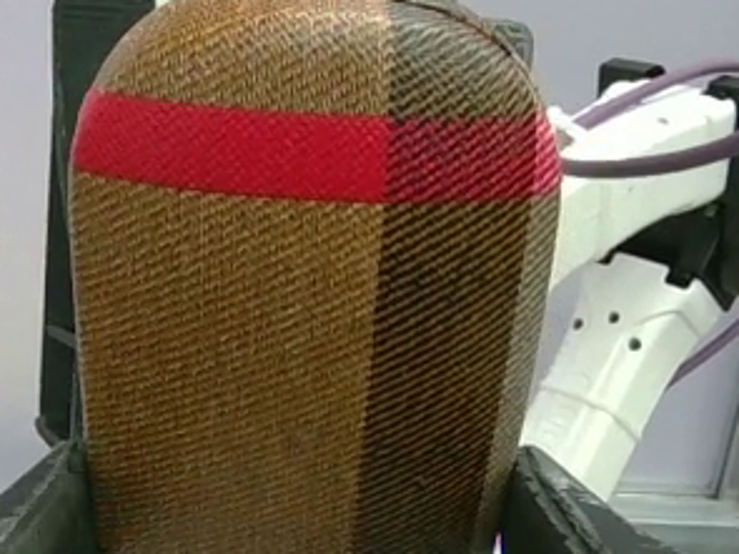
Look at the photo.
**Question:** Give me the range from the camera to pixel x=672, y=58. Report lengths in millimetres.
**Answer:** About 762mm.

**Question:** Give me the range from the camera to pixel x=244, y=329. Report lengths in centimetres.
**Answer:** About 12.0cm.

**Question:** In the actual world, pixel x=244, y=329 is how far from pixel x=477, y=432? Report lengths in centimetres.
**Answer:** About 3.3cm.

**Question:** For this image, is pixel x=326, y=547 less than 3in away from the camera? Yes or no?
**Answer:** No.

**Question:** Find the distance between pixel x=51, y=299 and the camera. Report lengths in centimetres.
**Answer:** About 22.4cm.

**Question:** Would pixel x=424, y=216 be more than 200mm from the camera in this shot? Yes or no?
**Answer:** No.

